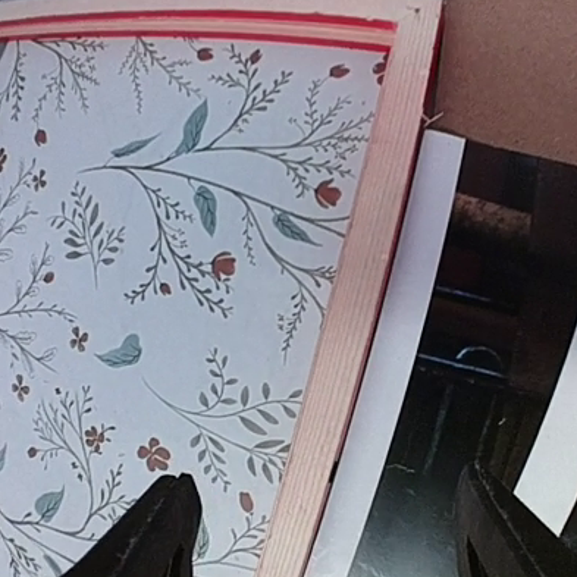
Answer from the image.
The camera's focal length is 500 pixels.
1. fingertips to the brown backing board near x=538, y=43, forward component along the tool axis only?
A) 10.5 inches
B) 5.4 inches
B) 5.4 inches
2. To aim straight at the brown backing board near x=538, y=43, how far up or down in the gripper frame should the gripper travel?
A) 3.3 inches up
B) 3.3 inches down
A) 3.3 inches up
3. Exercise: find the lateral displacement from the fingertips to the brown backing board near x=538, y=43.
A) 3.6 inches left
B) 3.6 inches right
B) 3.6 inches right
